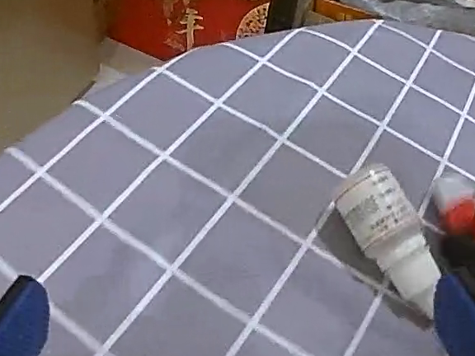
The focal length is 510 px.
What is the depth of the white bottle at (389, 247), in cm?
18.0
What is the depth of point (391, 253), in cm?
16.9
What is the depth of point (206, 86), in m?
0.233
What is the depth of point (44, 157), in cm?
19.5
